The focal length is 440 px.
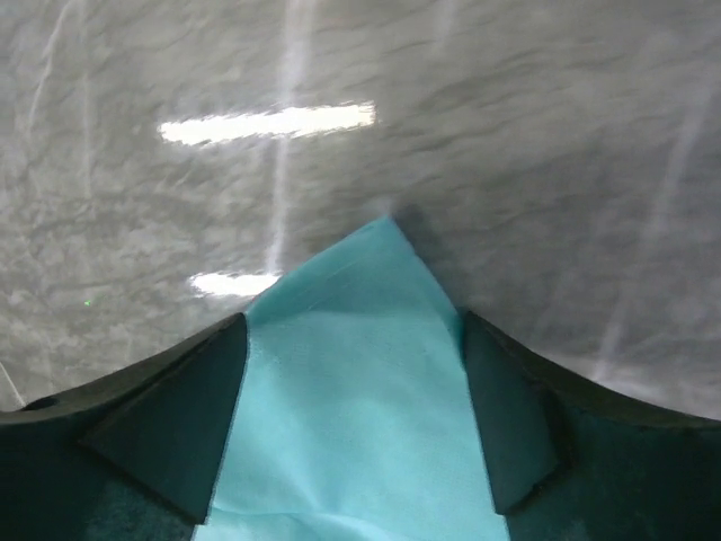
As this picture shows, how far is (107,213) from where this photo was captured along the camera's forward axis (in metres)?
0.167

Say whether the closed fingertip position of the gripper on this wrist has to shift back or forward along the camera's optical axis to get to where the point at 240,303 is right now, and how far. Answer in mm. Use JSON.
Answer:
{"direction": "forward", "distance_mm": 19}

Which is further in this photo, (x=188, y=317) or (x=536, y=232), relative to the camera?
(x=188, y=317)

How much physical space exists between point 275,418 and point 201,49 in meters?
0.131

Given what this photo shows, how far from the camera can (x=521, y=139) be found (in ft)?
0.403

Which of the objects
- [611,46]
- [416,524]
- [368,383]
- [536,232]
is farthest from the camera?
[416,524]

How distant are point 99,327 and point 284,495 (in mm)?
108

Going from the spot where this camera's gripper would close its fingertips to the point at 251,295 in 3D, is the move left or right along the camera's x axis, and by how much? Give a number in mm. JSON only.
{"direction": "left", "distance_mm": 39}

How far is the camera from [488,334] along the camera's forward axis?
0.387 ft

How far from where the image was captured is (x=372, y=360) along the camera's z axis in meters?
0.155

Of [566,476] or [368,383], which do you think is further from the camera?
[368,383]

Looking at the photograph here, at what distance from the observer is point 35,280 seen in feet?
0.622

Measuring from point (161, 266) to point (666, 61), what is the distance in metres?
0.173

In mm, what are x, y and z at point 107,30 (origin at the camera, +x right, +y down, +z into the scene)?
(-83, -75, 139)

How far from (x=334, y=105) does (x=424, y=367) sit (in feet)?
0.297

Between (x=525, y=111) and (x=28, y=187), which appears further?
(x=28, y=187)

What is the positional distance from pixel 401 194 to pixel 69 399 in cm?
9.8

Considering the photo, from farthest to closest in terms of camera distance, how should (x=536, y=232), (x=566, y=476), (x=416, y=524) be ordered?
1. (x=416, y=524)
2. (x=536, y=232)
3. (x=566, y=476)

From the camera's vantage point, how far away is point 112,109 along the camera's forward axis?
149 millimetres

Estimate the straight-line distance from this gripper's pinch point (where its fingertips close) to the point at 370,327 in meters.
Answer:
0.006

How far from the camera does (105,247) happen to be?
6.83 inches

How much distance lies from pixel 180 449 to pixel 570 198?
0.119 metres

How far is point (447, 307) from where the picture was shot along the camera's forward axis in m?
0.147

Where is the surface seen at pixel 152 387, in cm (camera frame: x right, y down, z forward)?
(-4.2, 2.3, 8.4)

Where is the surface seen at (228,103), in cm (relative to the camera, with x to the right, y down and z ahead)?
(-4.5, -5.2, 13.9)

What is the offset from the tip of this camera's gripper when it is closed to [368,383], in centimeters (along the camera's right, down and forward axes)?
(0.5, 2.3, 1.0)

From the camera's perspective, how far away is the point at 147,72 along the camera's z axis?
0.463 ft
